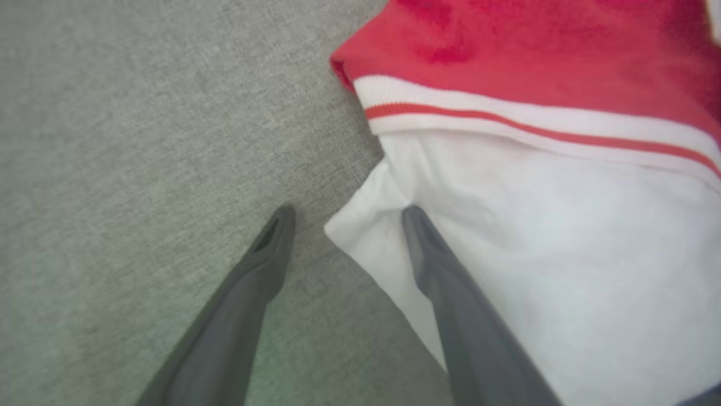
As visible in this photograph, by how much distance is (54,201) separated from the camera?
0.09m

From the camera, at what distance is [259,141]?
99mm

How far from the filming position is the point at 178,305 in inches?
3.66

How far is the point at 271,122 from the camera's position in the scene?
10.0cm

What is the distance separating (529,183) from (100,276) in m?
0.16

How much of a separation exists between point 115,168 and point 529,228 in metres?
0.15

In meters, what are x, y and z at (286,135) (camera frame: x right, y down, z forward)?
(-0.026, -0.022, 0.100)

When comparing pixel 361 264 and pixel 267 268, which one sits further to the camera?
pixel 361 264

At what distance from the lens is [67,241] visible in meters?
0.09

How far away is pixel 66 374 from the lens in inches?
3.46

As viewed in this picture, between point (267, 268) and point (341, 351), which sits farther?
point (341, 351)

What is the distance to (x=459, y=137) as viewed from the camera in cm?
9.9

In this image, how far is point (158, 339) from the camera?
92 mm

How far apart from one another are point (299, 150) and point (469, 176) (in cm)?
6.2

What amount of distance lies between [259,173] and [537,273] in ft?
0.36

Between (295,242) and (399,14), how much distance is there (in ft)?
0.30

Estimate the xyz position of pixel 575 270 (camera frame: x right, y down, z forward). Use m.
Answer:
(0.084, 0.029, 0.103)

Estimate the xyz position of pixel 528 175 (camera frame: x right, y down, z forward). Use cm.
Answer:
(6.4, -0.7, 10.2)

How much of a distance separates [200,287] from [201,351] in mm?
45

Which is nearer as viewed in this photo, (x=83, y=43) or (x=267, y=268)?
(x=267, y=268)

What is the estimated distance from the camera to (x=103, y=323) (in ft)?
0.30
